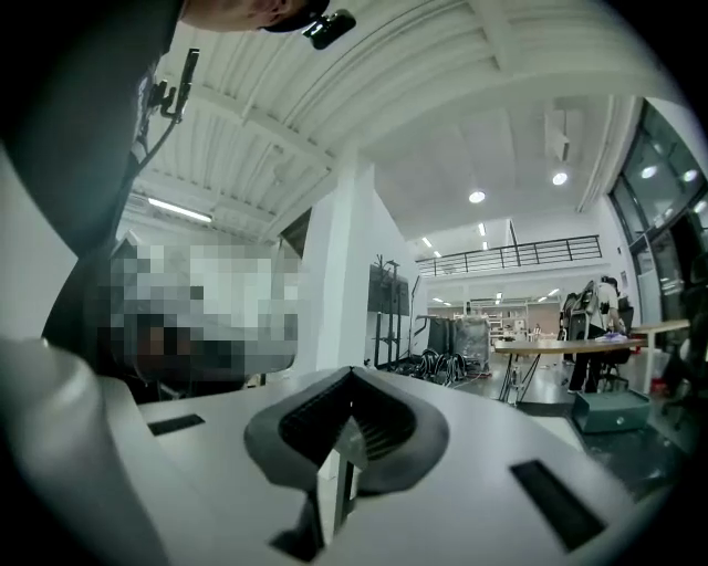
Input: Quick one: depth of point (408, 155) in centimetres? Tell me briefly.
Output: 373 cm, roughly.
Input: Quick one: depth of point (401, 284) in centimetres? Tell me briefly.
Output: 270 cm, roughly.
Input: Quick one: depth of point (347, 166) in centimetres? Tell me briefly.
Output: 129 cm, roughly.
Input: Quick one: depth of point (371, 168) in centimetres? Tell me briefly.
Output: 135 cm, roughly.
Input: Quick one: depth of point (426, 244) in centimetres? Tell me briefly.
Output: 698 cm, roughly.
Input: Quick one: depth of point (207, 206) in centimetres? Tell me briefly.
Output: 218 cm, roughly.
Input: What depth would a depth sensor at the camera report for point (450, 311) in centimetres? Tell me briefly.
Output: That's 620 cm.
Input: Kindly provide the distance between point (401, 284) and point (426, 244). I need it in centimetres. Tell me briefly.
Output: Roughly 524 cm in a straight line.
